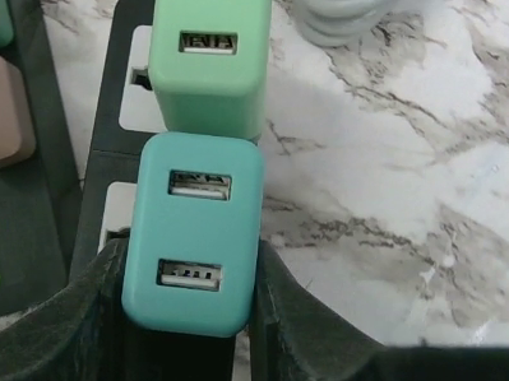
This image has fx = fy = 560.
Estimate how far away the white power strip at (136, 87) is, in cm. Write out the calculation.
True span ≈ 2.8 cm
Edge pixels: (131, 45), (143, 132)
Span in the image = √((143 − 131)² + (132 − 45)²) = 88 px
Depth = focal length × true span ÷ span in the image = 560 × 2.8 ÷ 88 = 17.8 cm
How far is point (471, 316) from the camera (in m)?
0.21
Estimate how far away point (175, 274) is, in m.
0.12
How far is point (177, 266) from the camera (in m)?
0.12
